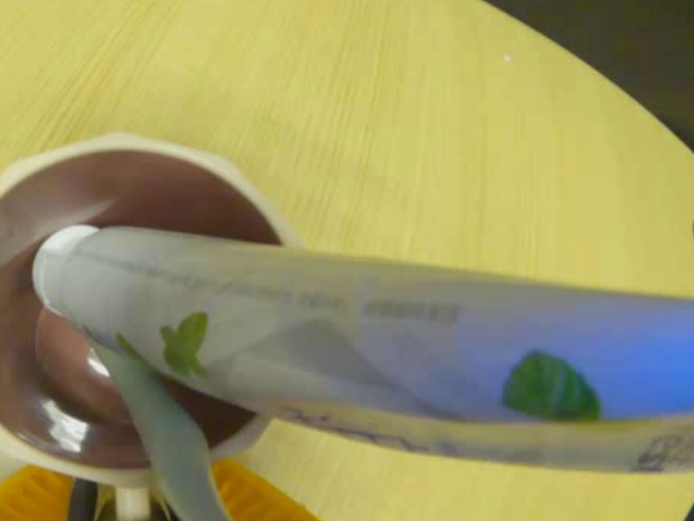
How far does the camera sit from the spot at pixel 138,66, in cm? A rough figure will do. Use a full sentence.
The camera sees the spot at pixel 138,66 at a depth of 22 cm.
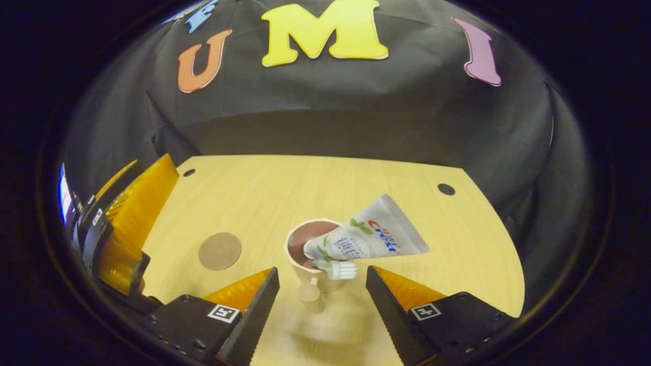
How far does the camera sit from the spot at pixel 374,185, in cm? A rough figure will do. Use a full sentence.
The camera sees the spot at pixel 374,185 at a depth of 42 cm.
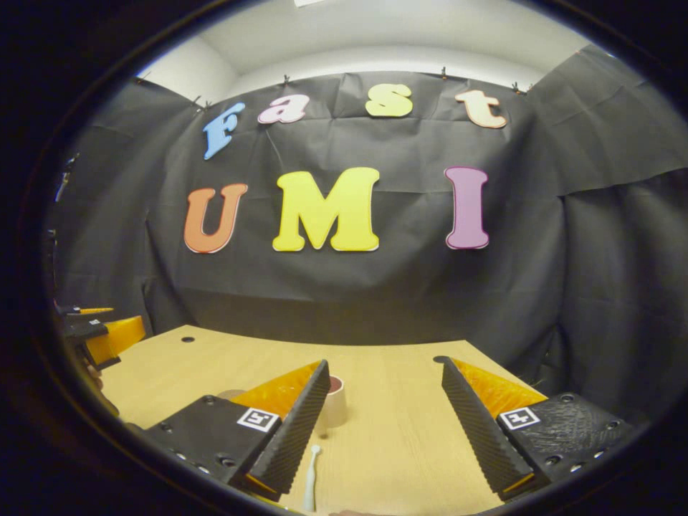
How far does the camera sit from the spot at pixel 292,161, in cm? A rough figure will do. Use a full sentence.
The camera sees the spot at pixel 292,161 at a depth of 78 cm.
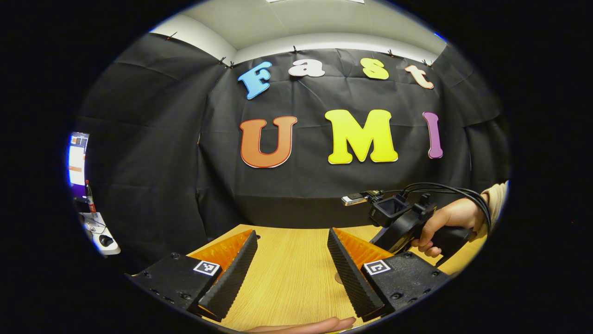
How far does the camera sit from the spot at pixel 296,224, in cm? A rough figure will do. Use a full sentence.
The camera sees the spot at pixel 296,224 at a depth of 64 cm.
